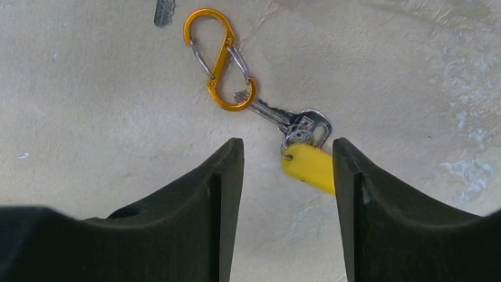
Considering only the vertical axis of the image, is the yellow tag down or up from the orange S-shaped hook?
down
Relative to the yellow tag, which way is the orange S-shaped hook in the photo: right or left?
left
Based on the photo, is the orange S-shaped hook too wide to grip with fingers that open to 0.9 centimetres? (yes/no)
yes
